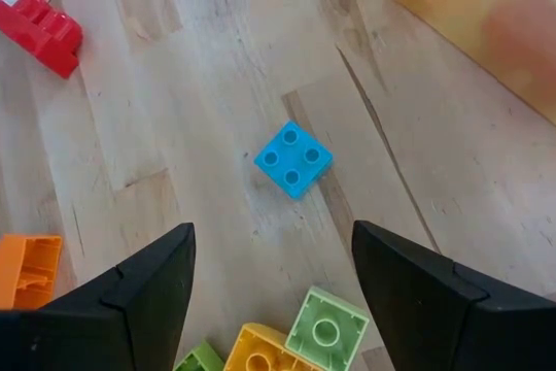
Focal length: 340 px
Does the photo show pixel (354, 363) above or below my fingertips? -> below
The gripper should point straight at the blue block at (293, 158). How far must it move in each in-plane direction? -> right: 1.4cm, up: 0.4cm
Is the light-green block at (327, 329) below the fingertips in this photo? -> yes
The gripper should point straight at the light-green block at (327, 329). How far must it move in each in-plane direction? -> right: 2.9cm, down: 7.2cm
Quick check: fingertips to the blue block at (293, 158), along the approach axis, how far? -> approx. 8.2cm
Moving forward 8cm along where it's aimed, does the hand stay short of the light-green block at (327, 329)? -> no
